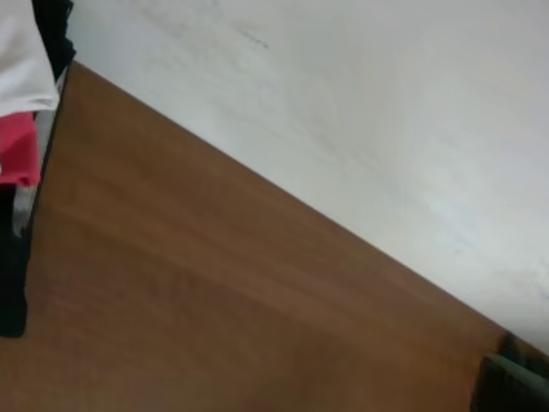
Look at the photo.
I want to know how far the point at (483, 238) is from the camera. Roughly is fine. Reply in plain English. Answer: The point at (483, 238) lies at roughly 66 centimeters from the camera.
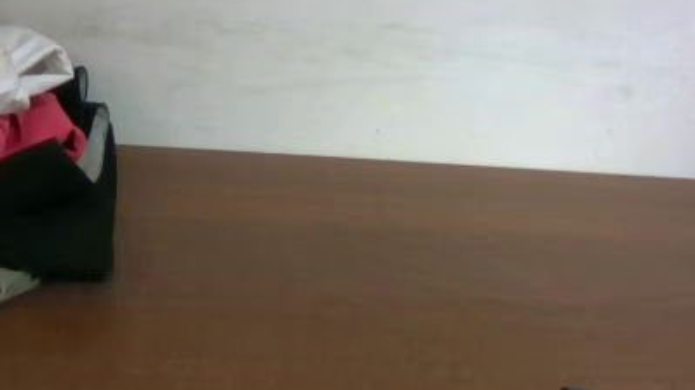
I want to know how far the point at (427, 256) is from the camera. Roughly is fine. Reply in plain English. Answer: The point at (427, 256) lies at roughly 48 centimeters from the camera.
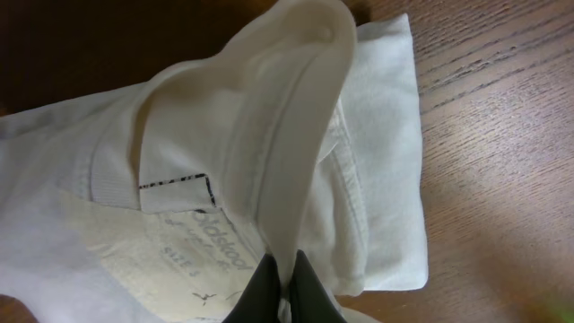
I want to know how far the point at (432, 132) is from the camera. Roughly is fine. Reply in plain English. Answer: The point at (432, 132) lies at roughly 16 centimeters from the camera.
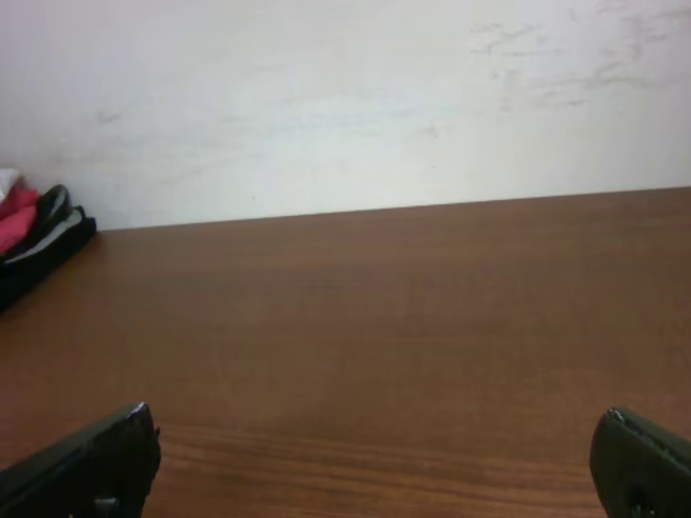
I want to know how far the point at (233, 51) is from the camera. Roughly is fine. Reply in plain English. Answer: The point at (233, 51) lies at roughly 59 centimeters from the camera.
